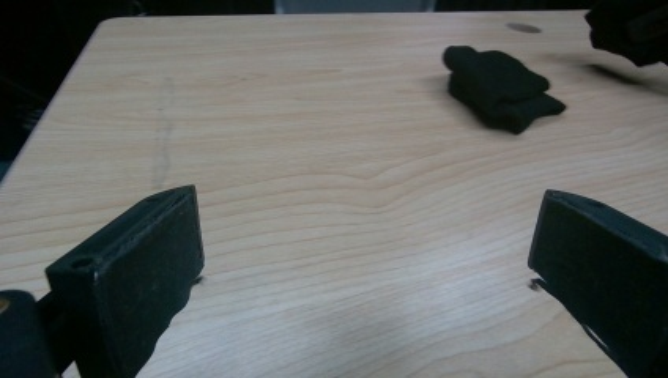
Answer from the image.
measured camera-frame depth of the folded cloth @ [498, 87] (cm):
26.2
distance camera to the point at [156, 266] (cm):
7.0
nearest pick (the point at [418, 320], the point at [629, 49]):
point at [418, 320]
